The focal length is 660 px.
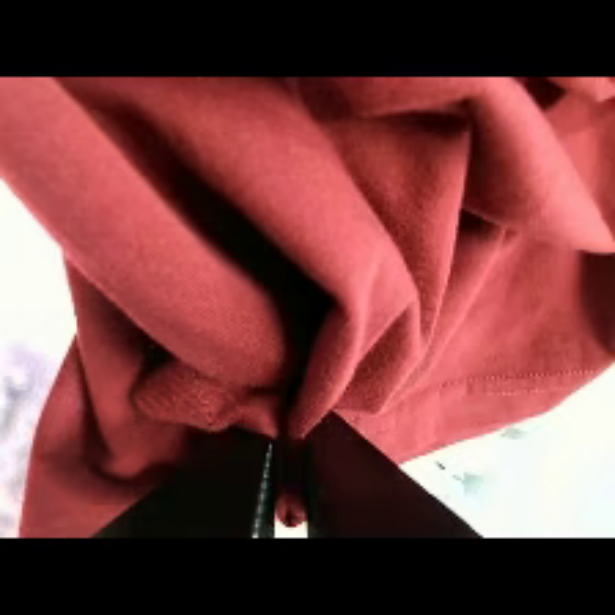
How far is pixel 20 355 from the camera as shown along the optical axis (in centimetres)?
14.8

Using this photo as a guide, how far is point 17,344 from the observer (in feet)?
0.480
